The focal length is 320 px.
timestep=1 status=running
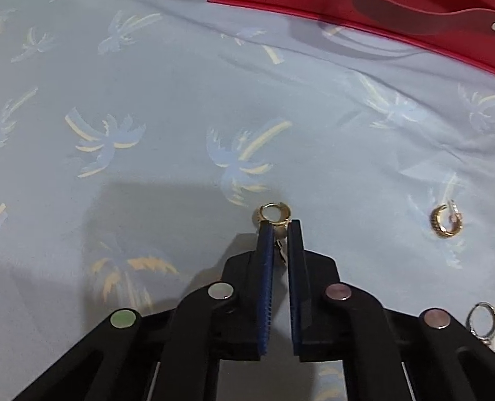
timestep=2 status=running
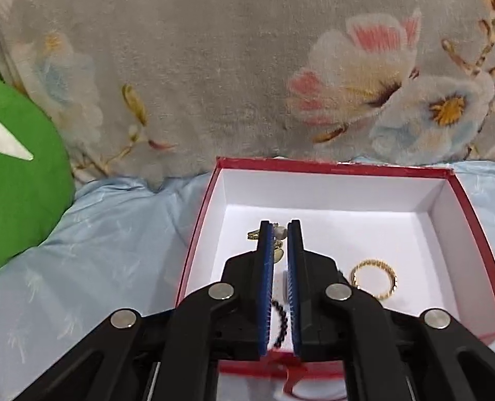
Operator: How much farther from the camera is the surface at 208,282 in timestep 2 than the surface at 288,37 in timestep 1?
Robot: 18.3 cm
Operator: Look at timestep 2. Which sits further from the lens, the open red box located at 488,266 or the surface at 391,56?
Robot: the surface at 391,56
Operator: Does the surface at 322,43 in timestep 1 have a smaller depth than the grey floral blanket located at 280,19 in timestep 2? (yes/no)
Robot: yes
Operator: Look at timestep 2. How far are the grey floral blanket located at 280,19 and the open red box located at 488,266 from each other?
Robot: 37.5 cm
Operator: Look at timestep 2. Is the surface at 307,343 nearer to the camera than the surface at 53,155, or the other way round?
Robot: the surface at 307,343
